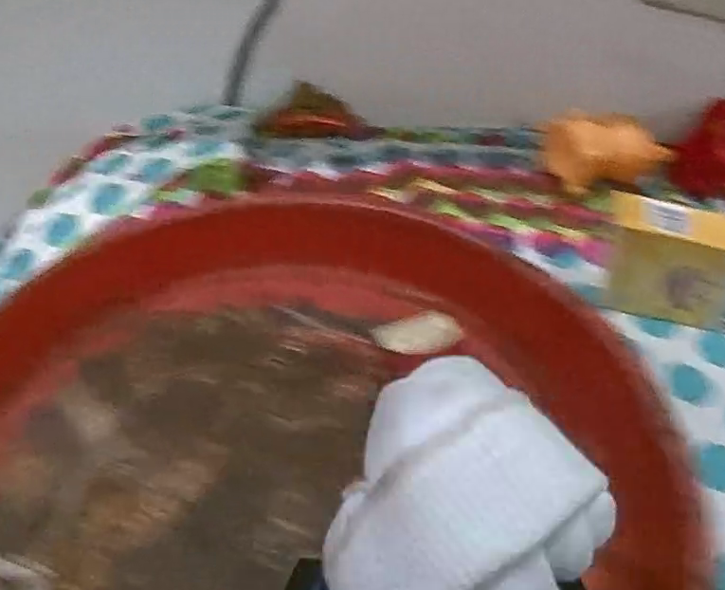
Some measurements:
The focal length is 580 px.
> Find the distance between the spot at (97, 389) and the spot at (234, 523). (Unit: centimeters) No need to be exact.
11 cm.
> i need the depth for the spot at (591, 9)
(Unit: centimeters) No need to be exact.
35 cm.
> Is the spot at (552, 232) more remote from the camera than the spot at (97, 389)?
Yes.
> From the spot at (593, 61), how far is the spot at (591, 9) (centimeters)? No need to be exact.
4 cm.
> farther from camera: the spot at (143, 319) than the spot at (593, 61)?
No.
